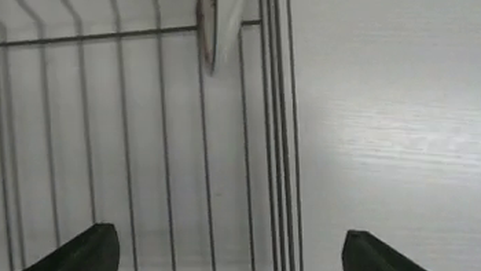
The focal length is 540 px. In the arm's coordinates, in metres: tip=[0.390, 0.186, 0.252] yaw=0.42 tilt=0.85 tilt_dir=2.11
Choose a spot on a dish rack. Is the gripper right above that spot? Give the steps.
Dish rack: at (96, 120)
Going straight down, the gripper lands at: (277, 182)
Gap right in the picture ≈ -0.142 m
Gap up in the picture ≈ 0.048 m
Picture right, in the arm's axes = (cos(yaw), sin(yaw)) = (cos(0.42), sin(0.42)) = (0.913, 0.408)
Picture up, in the arm's axes = (-sin(yaw), cos(yaw)) = (-0.408, 0.913)
Move = gap right · picture right + gap up · picture up = -0.142 · (0.913, 0.408) + 0.048 · (-0.408, 0.913) = (-0.149, -0.014) m
New position = tip + move = (0.390, 0.186) + (-0.149, -0.014) = (0.241, 0.172) m
Distance to move = √((-0.149)² + (-0.014)²) = 0.150 m
Lined up (within 0.02 m)? 0.150 ≥ 0.02, so no
